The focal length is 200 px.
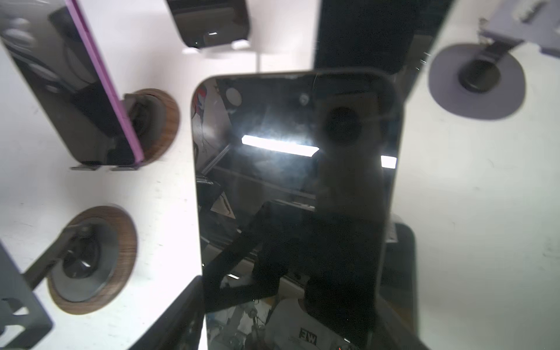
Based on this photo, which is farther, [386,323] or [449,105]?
[449,105]

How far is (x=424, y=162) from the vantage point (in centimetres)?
18.0

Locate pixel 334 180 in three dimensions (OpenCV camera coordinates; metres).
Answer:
(0.018, 0.002, 0.063)

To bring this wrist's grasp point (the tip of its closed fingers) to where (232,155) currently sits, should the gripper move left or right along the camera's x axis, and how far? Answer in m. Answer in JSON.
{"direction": "left", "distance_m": 0.018}

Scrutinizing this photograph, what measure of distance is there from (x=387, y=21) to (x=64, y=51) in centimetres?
22.1

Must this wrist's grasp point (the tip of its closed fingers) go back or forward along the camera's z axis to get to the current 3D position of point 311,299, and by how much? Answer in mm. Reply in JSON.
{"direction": "back", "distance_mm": 22}

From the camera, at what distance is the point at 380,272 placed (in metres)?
0.065

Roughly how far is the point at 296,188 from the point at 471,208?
18.6 cm

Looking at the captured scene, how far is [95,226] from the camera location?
0.197 meters

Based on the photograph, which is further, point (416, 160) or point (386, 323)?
point (416, 160)

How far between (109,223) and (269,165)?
21.7cm

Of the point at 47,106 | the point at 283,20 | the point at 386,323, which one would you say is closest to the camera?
the point at 386,323

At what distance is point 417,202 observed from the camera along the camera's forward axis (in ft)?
0.565

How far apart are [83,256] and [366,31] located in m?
0.292

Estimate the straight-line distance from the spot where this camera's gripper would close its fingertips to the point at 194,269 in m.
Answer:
0.123

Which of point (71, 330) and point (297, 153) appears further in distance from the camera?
point (71, 330)

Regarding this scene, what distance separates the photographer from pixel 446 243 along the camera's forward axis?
0.161 m

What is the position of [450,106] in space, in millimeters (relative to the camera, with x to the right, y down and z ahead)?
(167, -60, 191)

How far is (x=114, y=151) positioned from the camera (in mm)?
180

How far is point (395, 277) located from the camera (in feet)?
0.495

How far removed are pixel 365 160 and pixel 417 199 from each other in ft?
0.498

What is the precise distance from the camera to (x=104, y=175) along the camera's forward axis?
225mm

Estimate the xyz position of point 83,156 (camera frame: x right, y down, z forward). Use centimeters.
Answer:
(-18.7, -1.5, 18.8)

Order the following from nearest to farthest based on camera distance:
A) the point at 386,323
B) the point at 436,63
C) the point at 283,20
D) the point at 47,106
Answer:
1. the point at 386,323
2. the point at 47,106
3. the point at 436,63
4. the point at 283,20

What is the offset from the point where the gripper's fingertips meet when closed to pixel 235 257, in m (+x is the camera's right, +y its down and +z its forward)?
(-0.019, -0.018, -0.013)

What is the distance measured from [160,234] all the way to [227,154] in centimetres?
17.1

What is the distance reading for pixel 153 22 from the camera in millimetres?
282
